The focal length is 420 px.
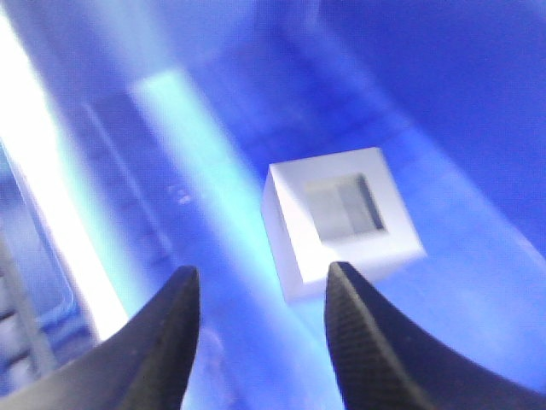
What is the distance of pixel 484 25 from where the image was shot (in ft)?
1.10

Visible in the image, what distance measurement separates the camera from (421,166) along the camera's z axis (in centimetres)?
43.1

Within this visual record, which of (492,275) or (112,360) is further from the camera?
(492,275)

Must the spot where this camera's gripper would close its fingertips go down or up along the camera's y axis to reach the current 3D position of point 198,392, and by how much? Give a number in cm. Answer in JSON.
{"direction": "down", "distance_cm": 11.7}

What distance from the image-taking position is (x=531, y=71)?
1.042 ft

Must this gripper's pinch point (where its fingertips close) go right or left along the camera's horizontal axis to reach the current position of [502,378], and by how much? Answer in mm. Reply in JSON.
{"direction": "right", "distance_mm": 39}

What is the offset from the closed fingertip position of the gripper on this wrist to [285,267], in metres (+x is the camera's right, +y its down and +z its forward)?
(0.017, 0.033, 0.202)

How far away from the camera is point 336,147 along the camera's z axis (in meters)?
0.44

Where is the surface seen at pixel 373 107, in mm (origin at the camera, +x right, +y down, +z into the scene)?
(123, -87, 466)

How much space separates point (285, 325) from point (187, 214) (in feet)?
0.42

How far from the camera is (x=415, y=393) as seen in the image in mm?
64

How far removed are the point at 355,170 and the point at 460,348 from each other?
0.551 feet

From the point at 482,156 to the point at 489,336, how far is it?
0.16 meters

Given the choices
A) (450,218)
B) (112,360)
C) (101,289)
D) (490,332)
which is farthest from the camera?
(450,218)

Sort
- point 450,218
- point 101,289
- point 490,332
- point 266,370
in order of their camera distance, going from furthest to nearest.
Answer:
point 450,218 > point 490,332 > point 266,370 > point 101,289

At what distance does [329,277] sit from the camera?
11.8cm

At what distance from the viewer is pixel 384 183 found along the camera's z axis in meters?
0.32

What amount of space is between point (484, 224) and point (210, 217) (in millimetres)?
259

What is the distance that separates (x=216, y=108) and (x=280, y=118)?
0.07m

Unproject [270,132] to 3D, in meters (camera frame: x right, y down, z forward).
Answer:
(0.009, -0.056, 0.439)

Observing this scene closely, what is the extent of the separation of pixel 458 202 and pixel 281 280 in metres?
0.20

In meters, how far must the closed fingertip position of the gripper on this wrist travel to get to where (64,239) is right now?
0.16

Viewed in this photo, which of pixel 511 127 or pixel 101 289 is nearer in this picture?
pixel 101 289

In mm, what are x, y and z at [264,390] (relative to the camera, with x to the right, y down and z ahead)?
(2, 149, 307)

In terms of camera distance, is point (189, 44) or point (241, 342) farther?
point (189, 44)

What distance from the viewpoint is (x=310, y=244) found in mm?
294

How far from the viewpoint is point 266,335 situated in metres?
0.33
